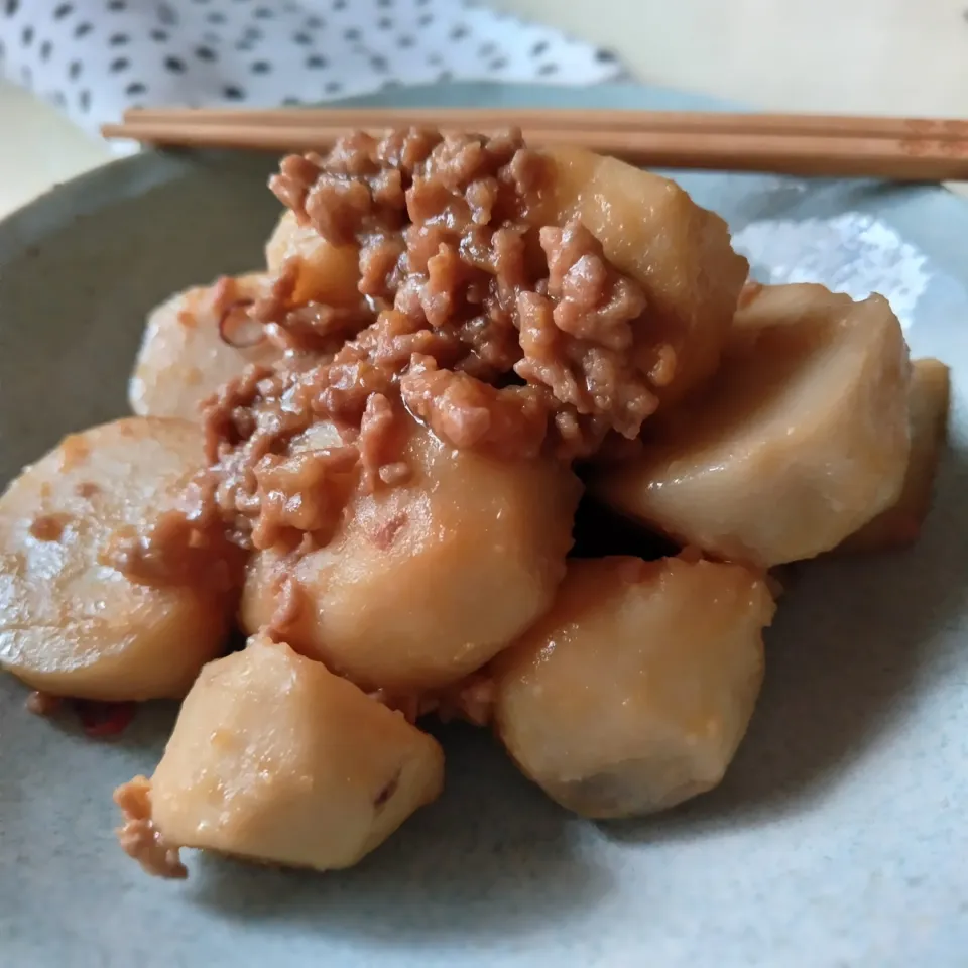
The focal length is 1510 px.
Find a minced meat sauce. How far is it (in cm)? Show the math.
Pixel: (422, 335)
Edges: (132, 569), (584, 230)
Size in the image = √((584 − 132)² + (569 − 230)²) = 565 px
Actual size ≈ 7.5 cm
Distance = focal length × actual size ÷ size in the image = 1510 × 7.5 ÷ 565 = 20.0 cm
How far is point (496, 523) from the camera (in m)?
0.191
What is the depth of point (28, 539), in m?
0.222
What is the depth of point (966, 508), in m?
0.209
